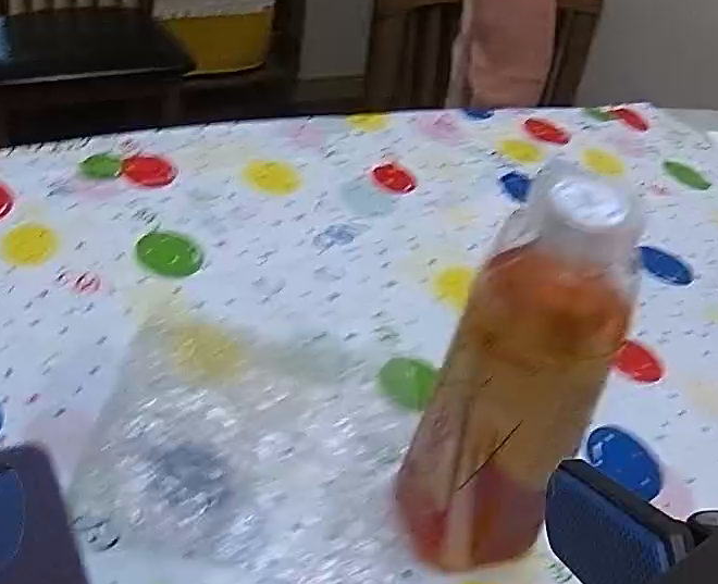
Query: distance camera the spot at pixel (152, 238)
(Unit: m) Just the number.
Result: 0.522
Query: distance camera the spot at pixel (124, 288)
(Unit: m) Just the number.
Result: 0.477
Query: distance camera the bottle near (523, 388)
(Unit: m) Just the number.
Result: 0.294
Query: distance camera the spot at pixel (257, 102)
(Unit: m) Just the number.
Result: 2.167
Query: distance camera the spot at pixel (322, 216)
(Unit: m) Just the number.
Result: 0.572
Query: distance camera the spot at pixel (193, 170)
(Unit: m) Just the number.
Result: 0.596
